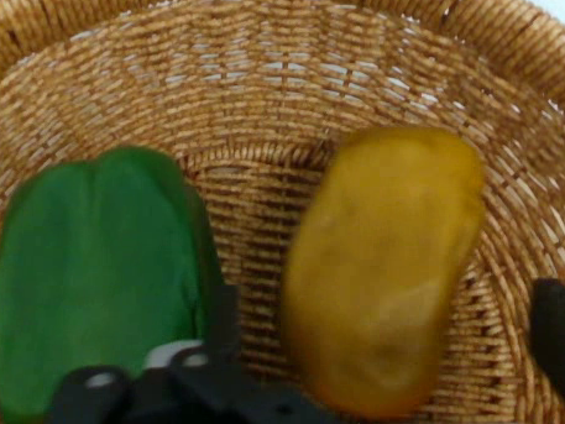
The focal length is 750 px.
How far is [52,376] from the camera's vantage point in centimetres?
20.1

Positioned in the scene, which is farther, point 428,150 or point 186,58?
point 186,58

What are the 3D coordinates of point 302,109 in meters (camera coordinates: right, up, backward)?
(0.007, 0.038, -0.275)

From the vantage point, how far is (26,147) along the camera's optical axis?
0.851 feet

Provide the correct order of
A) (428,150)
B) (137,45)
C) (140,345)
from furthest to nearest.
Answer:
(137,45), (428,150), (140,345)

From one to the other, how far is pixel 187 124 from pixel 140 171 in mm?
60

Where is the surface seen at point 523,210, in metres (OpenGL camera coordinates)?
(0.080, 0.000, -0.253)

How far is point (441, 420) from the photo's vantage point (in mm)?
252

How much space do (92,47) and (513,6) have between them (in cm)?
13.4

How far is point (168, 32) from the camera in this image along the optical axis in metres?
0.256

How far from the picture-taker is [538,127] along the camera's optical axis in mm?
238

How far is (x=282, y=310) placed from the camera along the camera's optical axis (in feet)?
0.768

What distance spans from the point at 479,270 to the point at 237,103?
0.344 ft

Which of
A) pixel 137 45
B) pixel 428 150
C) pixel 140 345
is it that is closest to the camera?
pixel 140 345

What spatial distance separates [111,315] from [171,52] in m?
0.100

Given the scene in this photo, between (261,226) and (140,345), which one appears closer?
(140,345)

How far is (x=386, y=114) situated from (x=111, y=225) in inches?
4.26

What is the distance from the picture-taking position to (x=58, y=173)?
0.732 ft

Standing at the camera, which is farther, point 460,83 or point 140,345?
point 460,83

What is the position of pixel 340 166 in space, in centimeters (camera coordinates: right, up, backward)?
(1.9, 1.5, -24.0)

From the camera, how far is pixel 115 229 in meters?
0.216

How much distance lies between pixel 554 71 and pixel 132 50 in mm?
135

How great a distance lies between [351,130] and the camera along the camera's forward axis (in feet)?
0.896
